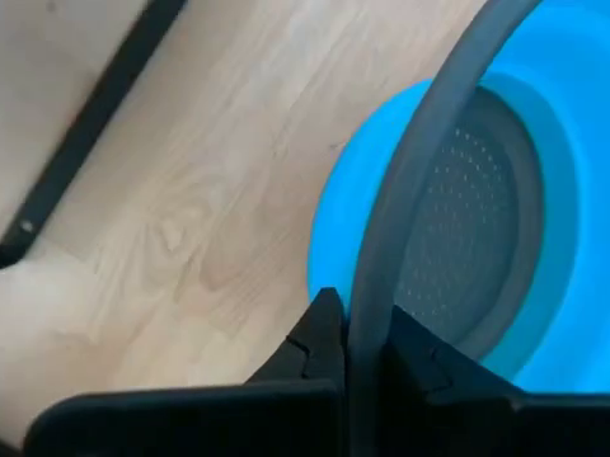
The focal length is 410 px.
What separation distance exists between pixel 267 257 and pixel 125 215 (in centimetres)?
8.5

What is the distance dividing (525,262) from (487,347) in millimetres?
39

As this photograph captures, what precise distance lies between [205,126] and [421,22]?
135mm

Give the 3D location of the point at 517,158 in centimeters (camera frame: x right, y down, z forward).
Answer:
(8.2, -2.7, 15.7)

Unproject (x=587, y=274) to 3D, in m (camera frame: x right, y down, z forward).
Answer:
(0.113, 0.019, 0.161)

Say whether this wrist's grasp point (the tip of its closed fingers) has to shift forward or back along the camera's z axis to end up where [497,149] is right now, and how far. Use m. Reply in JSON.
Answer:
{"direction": "forward", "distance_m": 0.043}

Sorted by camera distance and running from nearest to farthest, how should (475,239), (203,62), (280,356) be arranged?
(280,356)
(475,239)
(203,62)

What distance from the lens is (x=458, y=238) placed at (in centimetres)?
15.2

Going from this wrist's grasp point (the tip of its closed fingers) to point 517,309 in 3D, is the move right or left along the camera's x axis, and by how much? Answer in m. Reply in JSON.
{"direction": "right", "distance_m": 0.076}

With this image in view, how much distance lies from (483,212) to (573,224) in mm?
41

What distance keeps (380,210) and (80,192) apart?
0.213 m

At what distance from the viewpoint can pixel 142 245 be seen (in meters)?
0.240

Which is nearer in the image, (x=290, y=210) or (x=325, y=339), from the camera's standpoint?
(x=325, y=339)

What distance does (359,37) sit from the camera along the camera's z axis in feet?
0.755

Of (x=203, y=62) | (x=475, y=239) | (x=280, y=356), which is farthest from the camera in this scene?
(x=203, y=62)

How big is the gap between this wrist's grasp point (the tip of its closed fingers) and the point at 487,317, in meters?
0.084

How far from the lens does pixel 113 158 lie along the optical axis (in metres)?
0.233

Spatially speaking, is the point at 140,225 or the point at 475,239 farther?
the point at 140,225

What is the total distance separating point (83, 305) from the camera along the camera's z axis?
0.799ft

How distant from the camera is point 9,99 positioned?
227 millimetres

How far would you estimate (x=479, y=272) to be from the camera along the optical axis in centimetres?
15.9

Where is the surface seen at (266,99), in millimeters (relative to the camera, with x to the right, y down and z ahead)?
(-22, -73, 233)

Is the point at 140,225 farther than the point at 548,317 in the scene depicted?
Yes

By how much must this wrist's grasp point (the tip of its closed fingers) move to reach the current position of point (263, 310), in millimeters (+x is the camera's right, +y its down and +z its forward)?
(-37, 29, 139)

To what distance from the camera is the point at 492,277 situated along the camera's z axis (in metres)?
0.163

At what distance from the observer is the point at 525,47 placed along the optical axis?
124 mm
